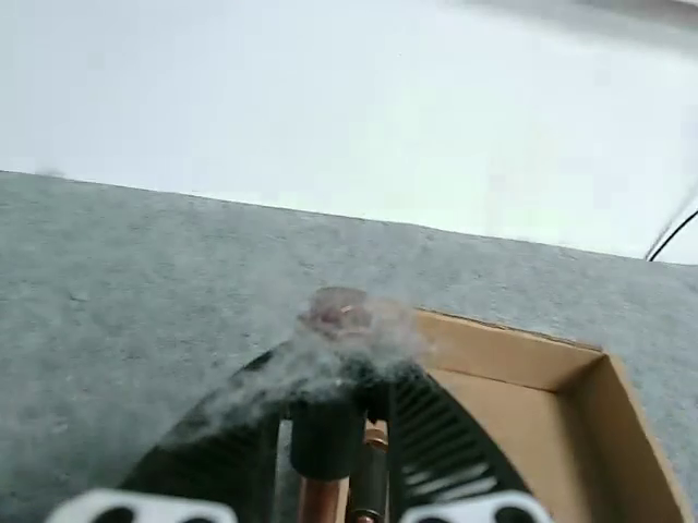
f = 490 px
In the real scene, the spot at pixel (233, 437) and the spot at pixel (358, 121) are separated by 15 inches, point to point.
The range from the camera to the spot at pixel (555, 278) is 18 inches.
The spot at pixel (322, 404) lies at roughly 5 inches from the camera.
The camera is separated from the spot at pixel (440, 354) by 12 inches.
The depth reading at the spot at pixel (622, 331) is 16 inches.
